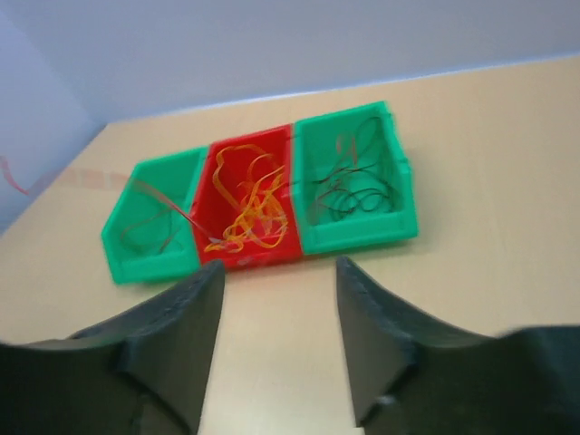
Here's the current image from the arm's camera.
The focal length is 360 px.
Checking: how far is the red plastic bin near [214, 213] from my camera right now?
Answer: 44.0 cm
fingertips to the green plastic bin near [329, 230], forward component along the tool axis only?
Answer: 14.8 cm
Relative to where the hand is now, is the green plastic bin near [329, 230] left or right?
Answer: right
